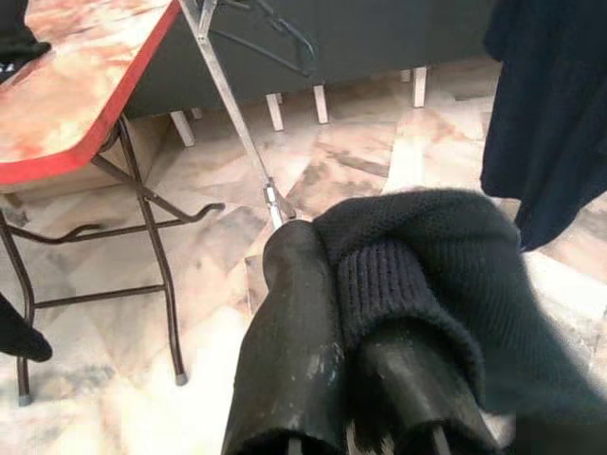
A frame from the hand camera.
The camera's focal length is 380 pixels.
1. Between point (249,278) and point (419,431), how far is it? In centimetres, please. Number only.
102.3
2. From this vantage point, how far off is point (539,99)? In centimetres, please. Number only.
73.4
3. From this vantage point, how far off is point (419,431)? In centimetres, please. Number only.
6.5
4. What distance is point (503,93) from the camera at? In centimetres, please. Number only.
81.0
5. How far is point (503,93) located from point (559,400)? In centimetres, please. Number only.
86.3
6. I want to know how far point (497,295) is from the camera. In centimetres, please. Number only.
7.5
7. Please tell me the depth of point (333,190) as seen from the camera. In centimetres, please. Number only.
127.2
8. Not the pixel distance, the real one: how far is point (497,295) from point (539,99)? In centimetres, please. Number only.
82.5
